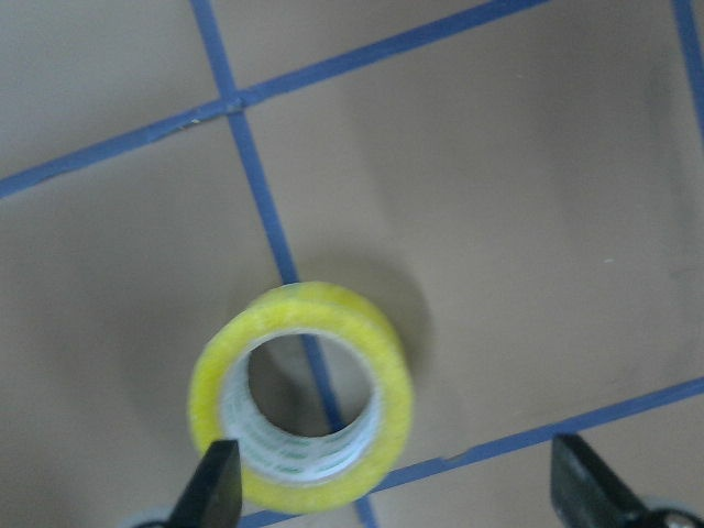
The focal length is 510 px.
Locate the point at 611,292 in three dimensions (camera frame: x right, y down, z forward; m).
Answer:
(0.146, 0.016, 0.290)

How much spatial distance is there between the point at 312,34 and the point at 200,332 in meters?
0.18

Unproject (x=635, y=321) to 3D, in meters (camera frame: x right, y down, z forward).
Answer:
(0.161, 0.033, 0.292)

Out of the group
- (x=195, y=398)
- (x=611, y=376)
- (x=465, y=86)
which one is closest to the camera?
(x=195, y=398)

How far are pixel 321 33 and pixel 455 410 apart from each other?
22.6 cm

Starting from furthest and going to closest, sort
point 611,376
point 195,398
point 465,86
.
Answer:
point 611,376 > point 465,86 > point 195,398

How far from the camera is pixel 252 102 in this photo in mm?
280

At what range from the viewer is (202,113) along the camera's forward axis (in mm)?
282

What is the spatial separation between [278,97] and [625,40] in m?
0.19

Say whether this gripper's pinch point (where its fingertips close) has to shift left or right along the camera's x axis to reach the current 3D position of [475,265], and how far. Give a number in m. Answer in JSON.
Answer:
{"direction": "right", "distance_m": 0.057}

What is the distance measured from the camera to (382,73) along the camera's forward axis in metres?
0.28

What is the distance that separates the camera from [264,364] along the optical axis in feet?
1.00

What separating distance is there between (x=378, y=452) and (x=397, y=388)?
0.04m

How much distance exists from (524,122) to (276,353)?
0.627 ft

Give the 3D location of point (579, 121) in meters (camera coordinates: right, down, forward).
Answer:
(0.122, -0.077, 0.278)

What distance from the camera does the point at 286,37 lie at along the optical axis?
0.904 feet

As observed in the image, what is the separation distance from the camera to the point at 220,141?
0.934 ft

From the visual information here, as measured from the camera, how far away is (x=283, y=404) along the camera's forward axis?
30.7cm

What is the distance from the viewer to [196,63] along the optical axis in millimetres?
279

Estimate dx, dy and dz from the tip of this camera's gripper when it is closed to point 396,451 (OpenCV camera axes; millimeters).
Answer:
(9, 36, 96)

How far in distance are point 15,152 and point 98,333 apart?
11.3 centimetres

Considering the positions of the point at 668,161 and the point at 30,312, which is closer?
the point at 668,161

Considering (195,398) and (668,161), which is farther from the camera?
(668,161)

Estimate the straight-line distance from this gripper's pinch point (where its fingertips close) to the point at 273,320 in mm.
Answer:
104

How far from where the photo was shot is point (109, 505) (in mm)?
318

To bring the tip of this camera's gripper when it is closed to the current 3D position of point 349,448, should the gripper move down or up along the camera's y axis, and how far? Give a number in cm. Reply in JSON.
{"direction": "down", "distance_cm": 4.2}

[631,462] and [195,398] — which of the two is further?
[631,462]
